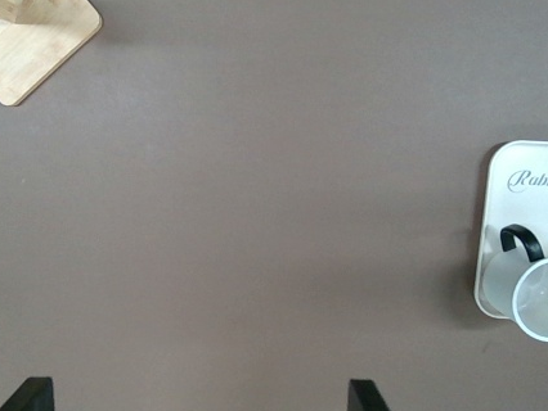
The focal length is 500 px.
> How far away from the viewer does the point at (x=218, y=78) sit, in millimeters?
It's roughly 599 millimeters from the lens.
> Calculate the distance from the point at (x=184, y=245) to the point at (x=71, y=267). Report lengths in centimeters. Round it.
Straight line: 15 centimeters.
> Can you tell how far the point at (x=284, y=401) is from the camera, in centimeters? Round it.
Maybe 65 centimeters.
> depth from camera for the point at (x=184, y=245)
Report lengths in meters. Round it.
About 0.62 meters from the camera.
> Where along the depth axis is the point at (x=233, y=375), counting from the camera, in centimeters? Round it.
I'd estimate 64 centimeters.
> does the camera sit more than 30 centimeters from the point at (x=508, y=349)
Yes
